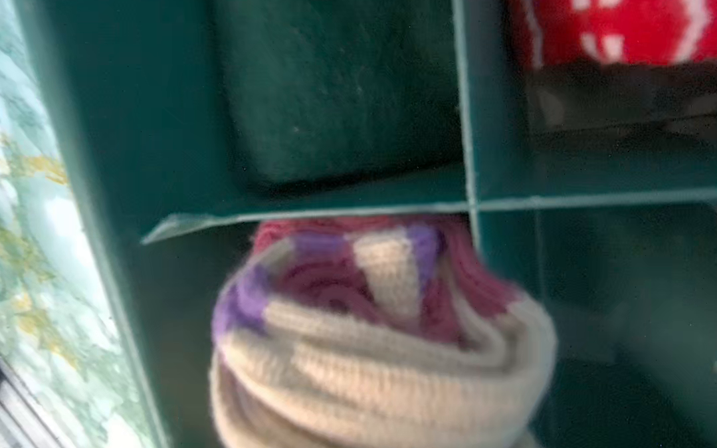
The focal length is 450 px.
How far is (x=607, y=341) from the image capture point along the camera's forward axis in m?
0.126

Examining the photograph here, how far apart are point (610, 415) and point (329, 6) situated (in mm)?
133

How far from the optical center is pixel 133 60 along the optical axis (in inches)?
3.18

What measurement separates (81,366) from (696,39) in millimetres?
314

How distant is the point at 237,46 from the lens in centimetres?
8.7

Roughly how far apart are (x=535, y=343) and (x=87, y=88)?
0.261ft

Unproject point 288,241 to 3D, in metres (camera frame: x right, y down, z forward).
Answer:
(-0.011, 0.003, 0.077)

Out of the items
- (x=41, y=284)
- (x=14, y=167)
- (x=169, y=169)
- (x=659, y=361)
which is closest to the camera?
(x=169, y=169)

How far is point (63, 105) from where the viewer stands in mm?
74

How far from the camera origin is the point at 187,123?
88mm

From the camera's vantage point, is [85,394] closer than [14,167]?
No

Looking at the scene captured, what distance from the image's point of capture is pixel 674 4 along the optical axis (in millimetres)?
58

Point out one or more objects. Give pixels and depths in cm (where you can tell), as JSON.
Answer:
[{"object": "divider", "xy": [683, 184]}, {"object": "socks", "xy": [379, 397], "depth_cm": 6.0}]

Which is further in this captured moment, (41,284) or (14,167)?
(41,284)

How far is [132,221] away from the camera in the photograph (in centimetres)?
8.1

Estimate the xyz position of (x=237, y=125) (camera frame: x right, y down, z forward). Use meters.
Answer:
(-0.024, -0.019, 0.092)

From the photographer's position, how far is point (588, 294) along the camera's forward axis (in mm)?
124

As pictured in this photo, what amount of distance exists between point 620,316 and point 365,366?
9.6 cm
